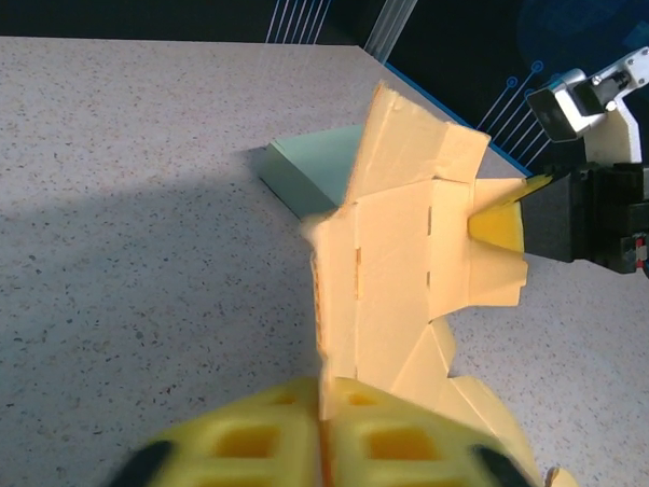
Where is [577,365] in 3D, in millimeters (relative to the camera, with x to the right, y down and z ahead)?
(240, 116, 398)

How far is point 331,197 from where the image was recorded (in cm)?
35.3

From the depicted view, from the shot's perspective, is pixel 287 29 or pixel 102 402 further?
pixel 287 29

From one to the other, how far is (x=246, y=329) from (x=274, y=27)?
1.693 feet

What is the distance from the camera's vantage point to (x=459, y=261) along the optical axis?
0.306 metres

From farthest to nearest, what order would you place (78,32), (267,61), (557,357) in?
(267,61) > (78,32) > (557,357)

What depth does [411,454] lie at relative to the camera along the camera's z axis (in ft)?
0.232

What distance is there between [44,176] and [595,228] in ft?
1.271

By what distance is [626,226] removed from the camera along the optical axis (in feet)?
0.829

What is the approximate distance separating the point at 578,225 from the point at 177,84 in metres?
0.410

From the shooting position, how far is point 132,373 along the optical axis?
23.3cm

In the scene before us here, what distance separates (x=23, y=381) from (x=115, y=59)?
364mm

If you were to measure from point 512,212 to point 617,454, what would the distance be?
0.752 ft

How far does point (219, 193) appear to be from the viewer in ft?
1.196

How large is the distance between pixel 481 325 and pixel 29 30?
0.519m

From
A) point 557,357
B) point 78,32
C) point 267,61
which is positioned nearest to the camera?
point 557,357

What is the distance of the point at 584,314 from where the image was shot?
0.467m

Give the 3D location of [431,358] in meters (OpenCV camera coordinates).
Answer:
(0.072, 0.077, 0.281)

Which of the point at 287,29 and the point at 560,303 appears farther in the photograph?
the point at 287,29

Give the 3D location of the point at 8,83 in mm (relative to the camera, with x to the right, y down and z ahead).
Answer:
(-272, -137, 353)

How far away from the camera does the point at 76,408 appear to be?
0.210m

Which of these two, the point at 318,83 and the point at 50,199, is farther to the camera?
the point at 318,83

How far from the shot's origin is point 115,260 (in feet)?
0.912
